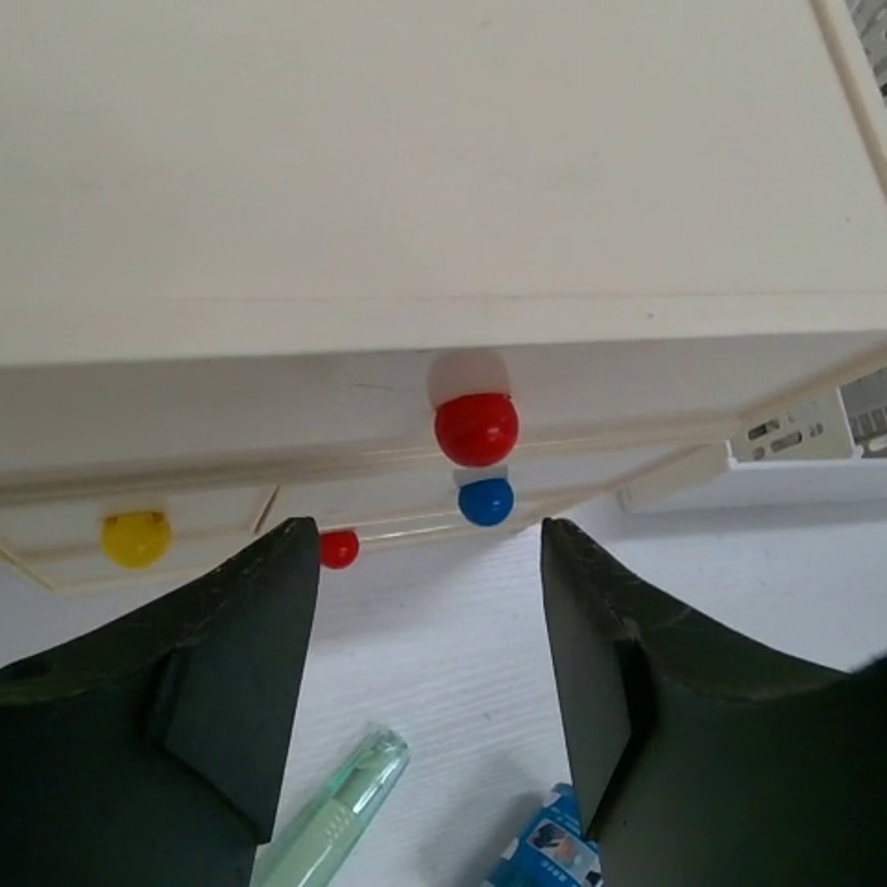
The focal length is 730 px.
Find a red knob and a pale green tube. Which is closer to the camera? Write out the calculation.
Red knob: pixel (477, 425), depth ≈ 15.9 cm
Pale green tube: pixel (313, 845), depth ≈ 29.6 cm
Depths: 15.9 < 29.6
Answer: red knob
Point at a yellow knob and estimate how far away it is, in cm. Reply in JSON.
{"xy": [137, 536], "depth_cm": 20.3}
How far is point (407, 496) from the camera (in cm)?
24.9
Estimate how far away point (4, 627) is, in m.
0.291
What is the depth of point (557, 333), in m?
0.131
